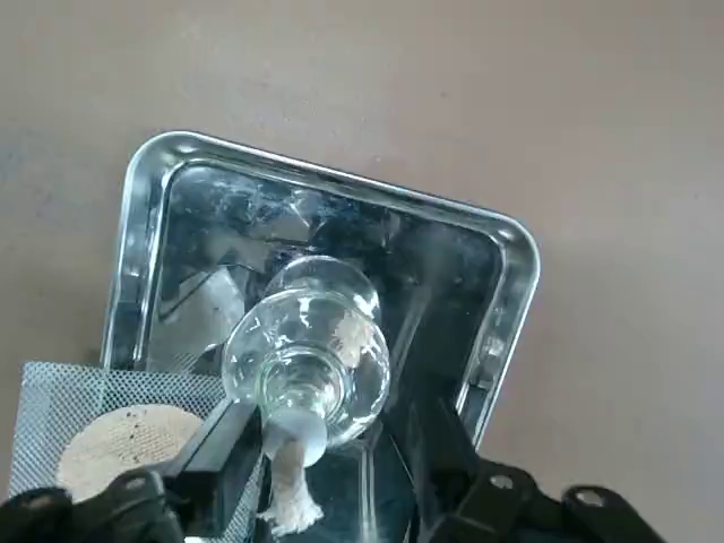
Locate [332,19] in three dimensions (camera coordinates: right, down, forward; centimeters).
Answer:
(-1.6, -12.4, 21.0)

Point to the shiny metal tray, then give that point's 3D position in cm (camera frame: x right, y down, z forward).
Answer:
(134, 236), at (-11.8, -2.0, 22.2)

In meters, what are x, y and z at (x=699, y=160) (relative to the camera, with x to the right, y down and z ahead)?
(0.177, -0.061, 0.229)

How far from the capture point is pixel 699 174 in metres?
0.231

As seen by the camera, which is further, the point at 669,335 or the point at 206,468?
the point at 669,335

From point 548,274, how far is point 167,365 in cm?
21.7

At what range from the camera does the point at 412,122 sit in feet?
0.727

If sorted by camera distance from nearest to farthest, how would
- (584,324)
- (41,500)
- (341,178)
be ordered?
(41,500)
(341,178)
(584,324)

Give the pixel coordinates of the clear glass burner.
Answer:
(307, 345)

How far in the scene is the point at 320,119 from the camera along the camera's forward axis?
220 mm

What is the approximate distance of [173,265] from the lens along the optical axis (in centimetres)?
23.3

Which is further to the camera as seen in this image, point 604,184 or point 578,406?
point 578,406

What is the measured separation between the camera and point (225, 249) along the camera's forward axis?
0.232 meters

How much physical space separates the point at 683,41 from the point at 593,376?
0.181 meters

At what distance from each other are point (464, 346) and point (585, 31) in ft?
0.566

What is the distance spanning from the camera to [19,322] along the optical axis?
0.239 metres

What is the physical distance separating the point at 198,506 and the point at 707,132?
28.1 centimetres

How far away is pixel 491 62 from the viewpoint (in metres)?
0.216

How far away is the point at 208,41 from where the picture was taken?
211 millimetres
